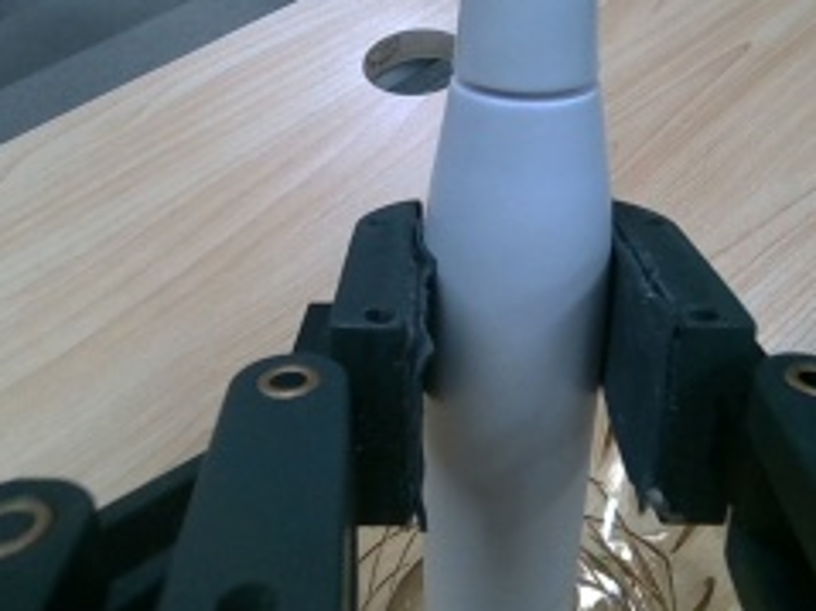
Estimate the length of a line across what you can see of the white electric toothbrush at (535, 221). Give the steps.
Real size: about 2.2 cm
Edge pixels: (428, 220), (609, 223)
Size in pixels = sqrt((609 - 428)^2 + (223 - 220)^2) = 181 px
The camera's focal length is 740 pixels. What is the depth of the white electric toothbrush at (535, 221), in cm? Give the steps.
Depth = focal length * real size / size in pixels = 740 * 2.2 / 181 = 9.0 cm
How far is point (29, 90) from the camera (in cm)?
132.7
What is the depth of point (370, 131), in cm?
30.8
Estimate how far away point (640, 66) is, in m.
0.324
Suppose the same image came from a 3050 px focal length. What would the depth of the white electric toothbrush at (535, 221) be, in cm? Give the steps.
Depth = focal length * real size / size in pixels = 3050 * 2.2 / 181 = 37.1 cm
